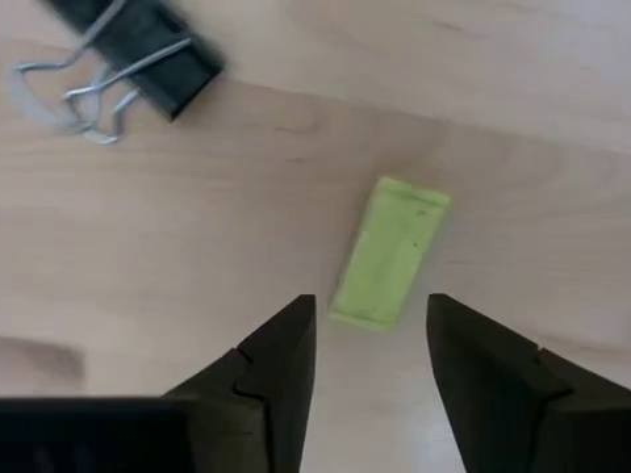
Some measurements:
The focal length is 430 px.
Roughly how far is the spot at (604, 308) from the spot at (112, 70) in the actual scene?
15.9 centimetres or so.
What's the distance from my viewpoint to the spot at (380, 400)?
15.1 centimetres, roughly.
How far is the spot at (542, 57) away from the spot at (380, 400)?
Somewhere around 11.9 centimetres.
